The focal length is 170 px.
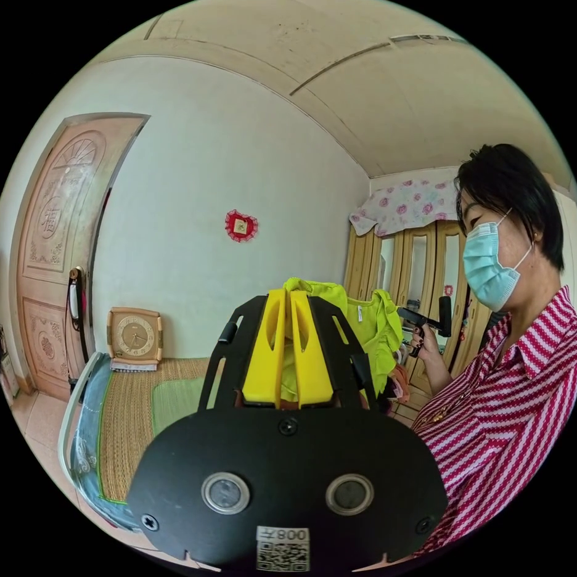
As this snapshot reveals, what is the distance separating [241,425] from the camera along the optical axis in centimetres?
4.5

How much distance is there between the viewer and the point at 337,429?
0.143ft

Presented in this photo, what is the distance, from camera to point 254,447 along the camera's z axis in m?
0.039

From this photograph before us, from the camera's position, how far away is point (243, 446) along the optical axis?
1.52 inches

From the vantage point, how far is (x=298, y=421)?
46mm

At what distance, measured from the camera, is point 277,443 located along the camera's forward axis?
4.0cm

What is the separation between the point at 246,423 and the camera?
0.045m

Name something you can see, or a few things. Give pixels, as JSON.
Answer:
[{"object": "wall clock", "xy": [134, 335]}, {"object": "door", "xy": [52, 241]}, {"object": "green woven mat", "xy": [169, 399]}, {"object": "wooden wardrobe", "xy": [415, 272]}]

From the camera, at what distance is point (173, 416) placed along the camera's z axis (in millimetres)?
565
